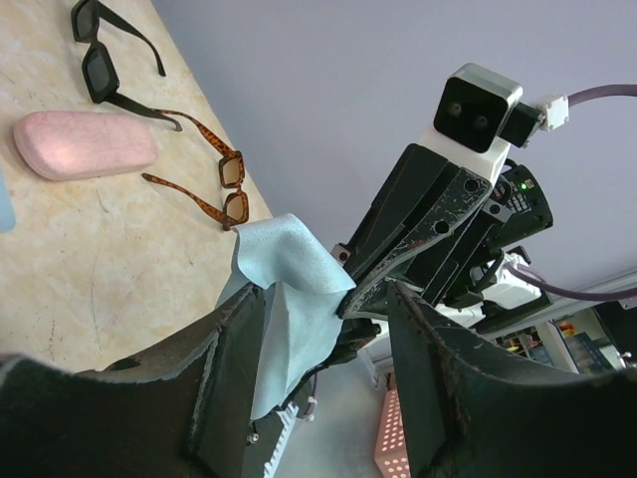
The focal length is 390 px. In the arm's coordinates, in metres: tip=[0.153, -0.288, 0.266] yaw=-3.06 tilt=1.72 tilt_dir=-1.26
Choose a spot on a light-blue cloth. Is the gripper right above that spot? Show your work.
Light-blue cloth: at (280, 254)
Spot straight below the gripper: left of the picture
Gap right in the picture ≈ -0.011 m (measured parallel to the ground, though from here the point appears right of the landing spot)
Gap up in the picture ≈ 0.020 m
Picture right, in the arm's axes = (cos(yaw), sin(yaw)) = (cos(-3.06), sin(-3.06)) = (-0.997, -0.082)
Picture up, in the arm's axes = (-sin(yaw), cos(yaw)) = (0.082, -0.997)
Move = gap right × picture right + gap up × picture up = -0.011 × (-0.997, -0.082) + 0.020 × (0.082, -0.997) = (0.013, -0.019) m
Goal = tip + move = (0.153, -0.288) + (0.013, -0.019) = (0.166, -0.307) m
Length of the move = √(0.013² + (-0.019)²) = 0.023 m
Lined up (within 0.02 m)? 0.023 ≥ 0.02, so no
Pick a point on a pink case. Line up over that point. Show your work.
Pink case: at (65, 144)
Spot straight below the gripper: left of the picture
Gap right in the picture ≈ -0.111 m (measured parallel to the ground, though from here the point appears right of the landing spot)
Gap up in the picture ≈ 0.219 m
Picture right, in the arm's axes = (cos(yaw), sin(yaw)) = (cos(-3.06), sin(-3.06)) = (-0.997, -0.082)
Picture up, in the arm's axes = (-sin(yaw), cos(yaw)) = (0.082, -0.997)
Move = gap right × picture right + gap up × picture up = -0.111 × (-0.997, -0.082) + 0.219 × (0.082, -0.997) = (0.129, -0.209) m
Goal = tip + move = (0.153, -0.288) + (0.129, -0.209) = (0.282, -0.497) m
Length of the move = √(0.129² + (-0.209)²) = 0.246 m
Already lined up (within 0.02 m)? 0.246 ≥ 0.02, so no
